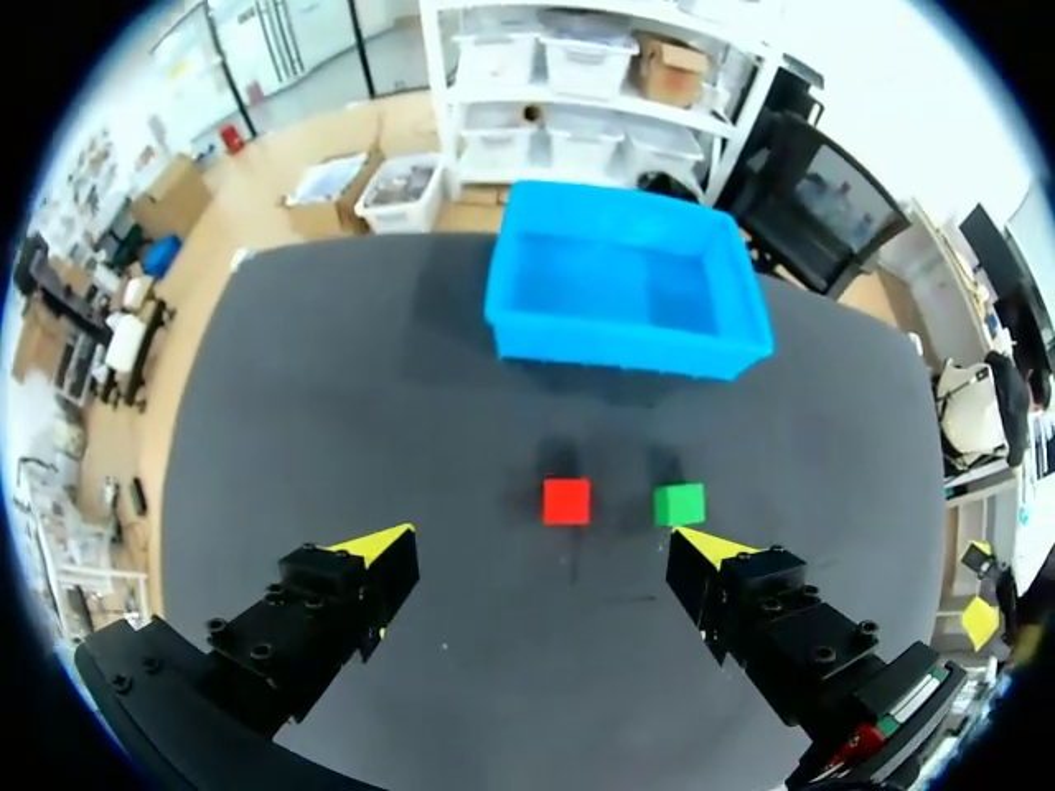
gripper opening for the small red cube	3.3 cm
